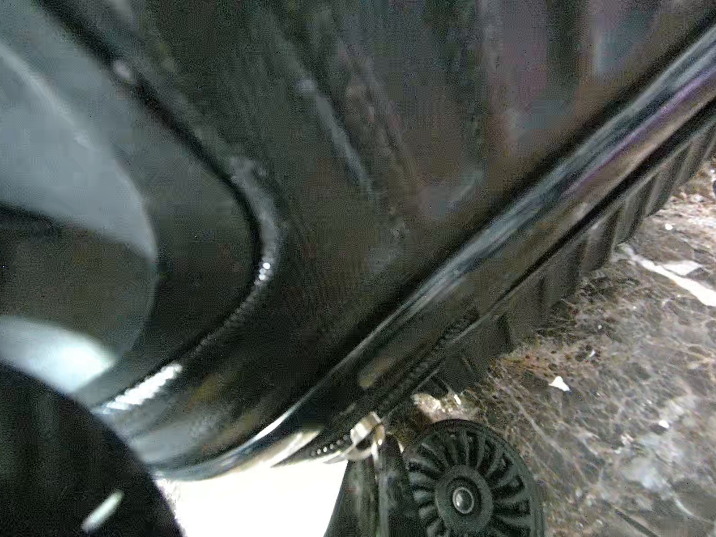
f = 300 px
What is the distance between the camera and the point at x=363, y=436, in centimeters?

about 8.8 centimeters

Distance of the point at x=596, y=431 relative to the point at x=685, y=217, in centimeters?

about 12.1 centimeters

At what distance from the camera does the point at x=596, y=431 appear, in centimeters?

about 13.0 centimeters

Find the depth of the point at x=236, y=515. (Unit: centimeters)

about 18.3 centimeters

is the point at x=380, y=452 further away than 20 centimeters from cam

no

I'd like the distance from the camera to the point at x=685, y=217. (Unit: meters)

about 0.157 meters

